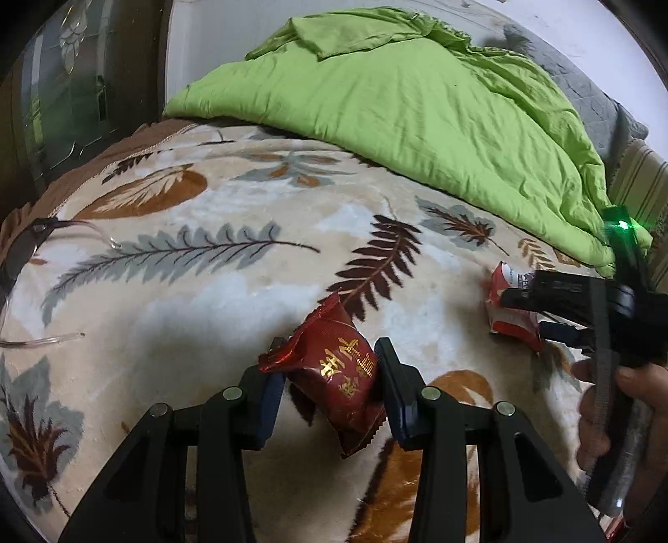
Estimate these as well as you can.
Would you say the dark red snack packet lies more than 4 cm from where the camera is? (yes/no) Yes
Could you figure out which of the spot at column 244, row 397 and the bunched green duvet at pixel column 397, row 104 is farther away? The bunched green duvet at pixel column 397, row 104
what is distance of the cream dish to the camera No cream dish in this image
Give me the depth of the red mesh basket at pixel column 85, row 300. Not found
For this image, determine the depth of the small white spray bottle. Small white spray bottle not found
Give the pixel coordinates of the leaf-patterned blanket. column 188, row 293
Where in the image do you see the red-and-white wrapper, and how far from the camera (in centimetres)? column 513, row 319, 18.8 cm
